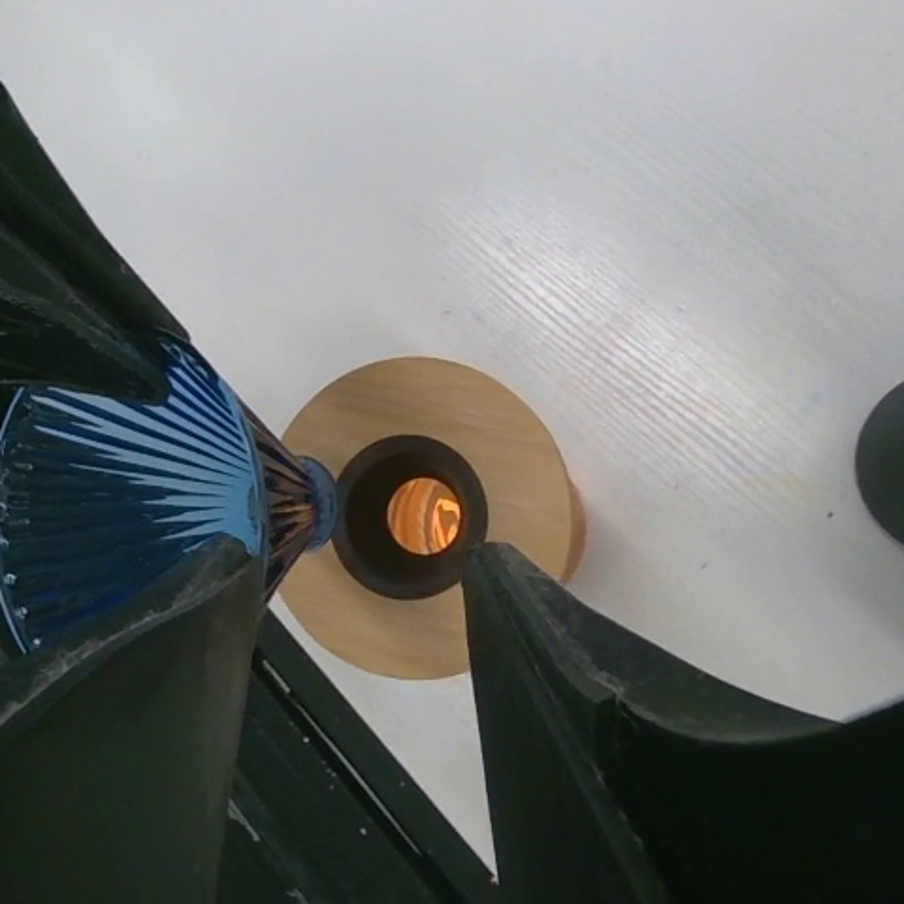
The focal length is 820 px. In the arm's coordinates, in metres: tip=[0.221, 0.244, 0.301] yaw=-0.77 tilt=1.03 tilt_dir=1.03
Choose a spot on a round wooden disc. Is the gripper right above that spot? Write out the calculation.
Round wooden disc: pixel (411, 396)
Going straight down, the gripper lands at: (569, 545)
Gap right in the image ≈ -0.038 m
Gap up in the image ≈ 0.055 m
Image right, in the arm's axes = (cos(yaw), sin(yaw)) = (cos(-0.77), sin(-0.77)) = (0.718, -0.696)
Image up, in the arm's axes = (-sin(yaw), cos(yaw)) = (0.696, 0.718)
Move = gap right × image right + gap up × image up = -0.038 × (0.718, -0.696) + 0.055 × (0.696, 0.718) = (0.011, 0.066) m
Goal = tip + move = (0.221, 0.244) + (0.011, 0.066) = (0.232, 0.310) m
Length of the move = √(0.011² + 0.066²) = 0.067 m
Lined up (within 0.02 m)? 0.067 ≥ 0.02, so no
